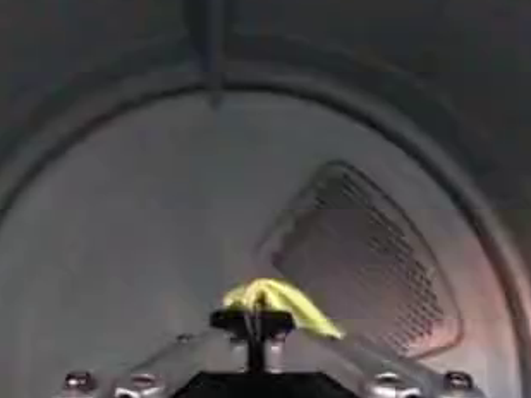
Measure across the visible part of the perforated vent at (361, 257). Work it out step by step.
Real size ≈ 22.4 cm
Opposite edges: (296, 200), (454, 340)
Size in pixels = √((454 − 296)² + (340 − 200)²) = 211 px
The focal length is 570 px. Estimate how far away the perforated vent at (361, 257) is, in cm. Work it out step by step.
Distance from the camera = focal length × real size / size in pixels = 570 × 22.4 / 211 = 60.5 cm
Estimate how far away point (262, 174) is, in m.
0.638
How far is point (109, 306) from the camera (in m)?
0.630
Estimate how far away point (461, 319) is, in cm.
60.4
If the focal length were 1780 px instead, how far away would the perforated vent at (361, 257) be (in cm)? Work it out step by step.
Distance from the camera = focal length × real size / size in pixels = 1780 × 22.4 / 211 = 189.0 cm
